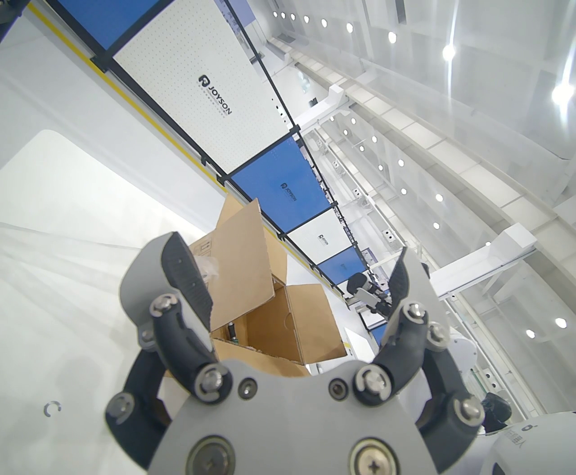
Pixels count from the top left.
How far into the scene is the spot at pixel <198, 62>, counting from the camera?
about 1.81 m
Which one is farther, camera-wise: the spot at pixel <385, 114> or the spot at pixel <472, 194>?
the spot at pixel <385, 114>
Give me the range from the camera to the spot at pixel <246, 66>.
about 1.94 m
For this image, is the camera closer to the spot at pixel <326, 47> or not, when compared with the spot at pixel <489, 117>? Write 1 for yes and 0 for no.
0
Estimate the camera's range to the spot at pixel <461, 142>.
about 7.66 m
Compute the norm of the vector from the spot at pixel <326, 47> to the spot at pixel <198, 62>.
about 11.54 m
